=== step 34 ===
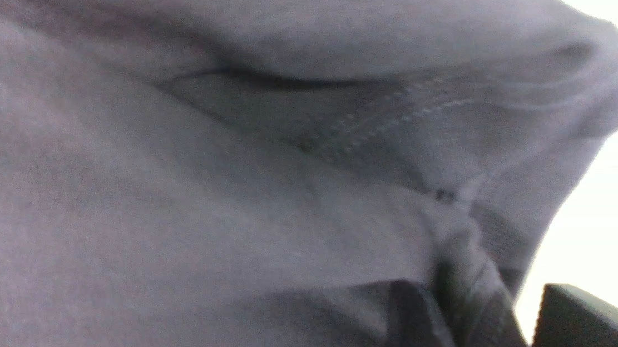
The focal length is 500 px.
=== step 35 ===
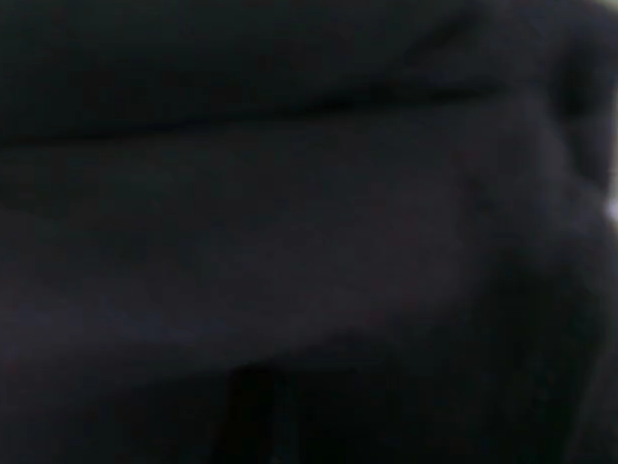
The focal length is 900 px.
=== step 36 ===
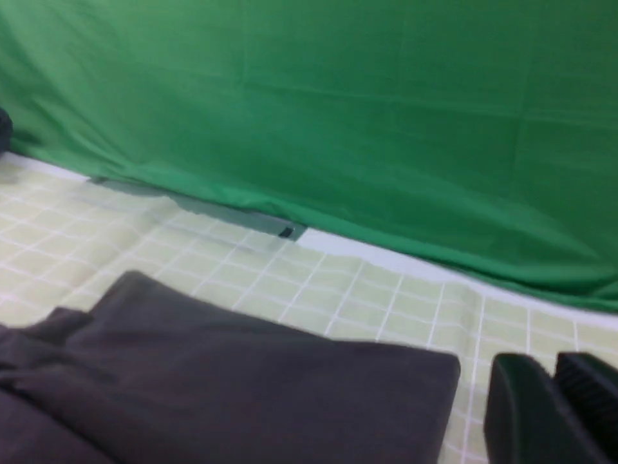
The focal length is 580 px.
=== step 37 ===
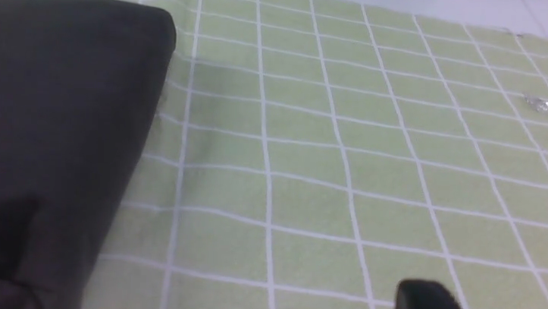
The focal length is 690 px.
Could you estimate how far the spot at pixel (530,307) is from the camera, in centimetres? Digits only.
34.4
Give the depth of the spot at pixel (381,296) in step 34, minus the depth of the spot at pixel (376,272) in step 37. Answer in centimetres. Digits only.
-21.5
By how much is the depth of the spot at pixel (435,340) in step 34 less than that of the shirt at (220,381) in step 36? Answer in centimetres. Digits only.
36.1
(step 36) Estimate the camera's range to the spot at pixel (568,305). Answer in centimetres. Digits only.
67.0
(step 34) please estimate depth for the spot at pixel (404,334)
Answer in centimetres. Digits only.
9.1
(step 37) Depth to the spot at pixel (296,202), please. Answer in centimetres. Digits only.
37.2
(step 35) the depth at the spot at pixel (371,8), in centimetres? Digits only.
10.6
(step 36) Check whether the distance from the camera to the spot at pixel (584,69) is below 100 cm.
Yes.
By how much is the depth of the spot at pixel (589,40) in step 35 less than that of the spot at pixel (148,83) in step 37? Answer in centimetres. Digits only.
26.6
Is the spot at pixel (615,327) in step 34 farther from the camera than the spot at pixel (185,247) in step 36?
No.
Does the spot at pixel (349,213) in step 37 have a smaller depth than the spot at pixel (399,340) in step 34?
No.
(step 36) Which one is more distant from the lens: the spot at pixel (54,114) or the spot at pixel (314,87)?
spot at pixel (54,114)
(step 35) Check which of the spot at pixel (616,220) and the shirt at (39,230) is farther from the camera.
spot at pixel (616,220)
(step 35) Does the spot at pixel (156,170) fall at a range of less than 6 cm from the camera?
No.
